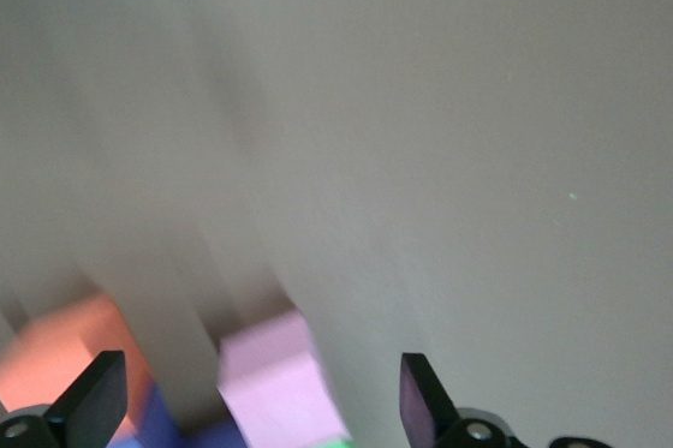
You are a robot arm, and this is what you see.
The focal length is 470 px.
### In the image, which direction should the end pink block located at (273, 389) be nudged to increase its distance from the orange block located at (60, 342), right or left?
(A) left
(B) right
B

### Looking from the camera, where would a wedge on the end pink block located at (273, 389) stop it from drifting sideways into the orange block located at (60, 342), right or left?
(A) right
(B) left
B

